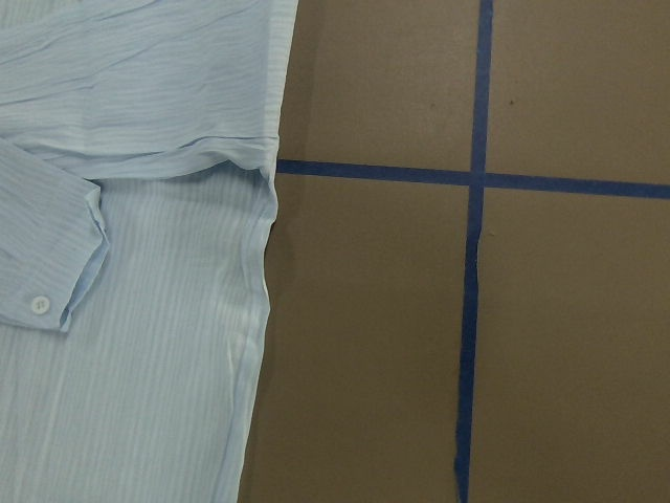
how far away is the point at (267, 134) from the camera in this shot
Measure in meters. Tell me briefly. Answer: Its depth is about 0.329 m.
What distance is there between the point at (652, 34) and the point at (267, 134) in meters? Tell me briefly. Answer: They're about 0.280 m apart.
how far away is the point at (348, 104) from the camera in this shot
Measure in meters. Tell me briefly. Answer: Approximately 0.344 m.
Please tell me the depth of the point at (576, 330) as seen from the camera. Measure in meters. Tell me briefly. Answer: The point at (576, 330) sits about 0.314 m away.
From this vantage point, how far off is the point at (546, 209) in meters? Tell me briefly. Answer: 0.326 m or so.
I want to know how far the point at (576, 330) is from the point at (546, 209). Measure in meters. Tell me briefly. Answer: It's about 0.082 m.
